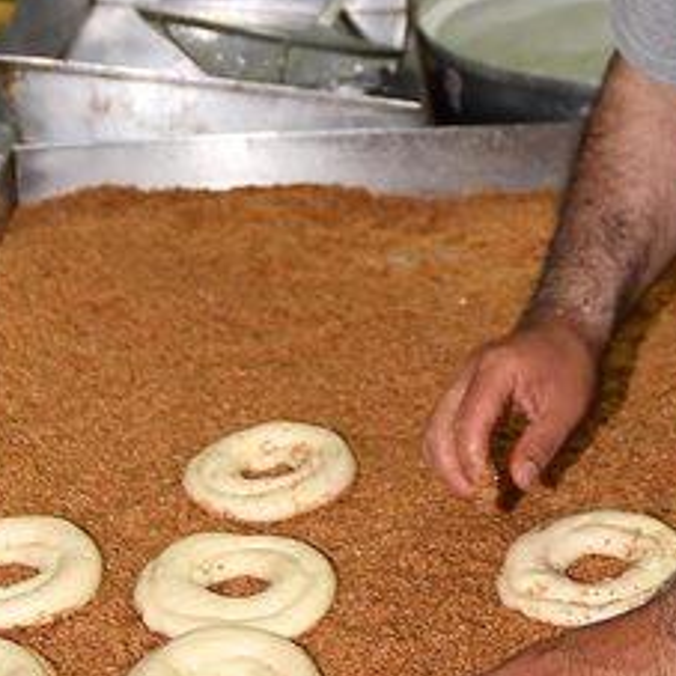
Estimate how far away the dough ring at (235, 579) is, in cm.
186.3
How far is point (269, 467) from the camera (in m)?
2.06
